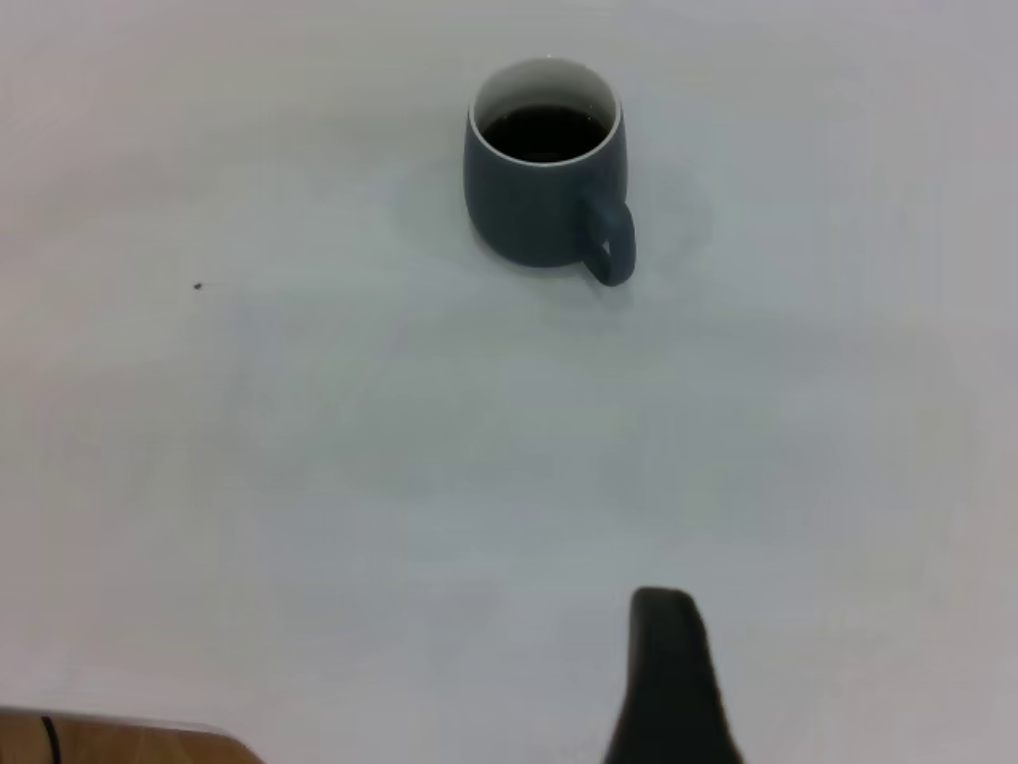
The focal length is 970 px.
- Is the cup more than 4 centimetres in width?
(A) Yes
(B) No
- (A)
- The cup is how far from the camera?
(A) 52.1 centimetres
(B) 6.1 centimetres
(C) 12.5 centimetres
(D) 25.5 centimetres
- (A)
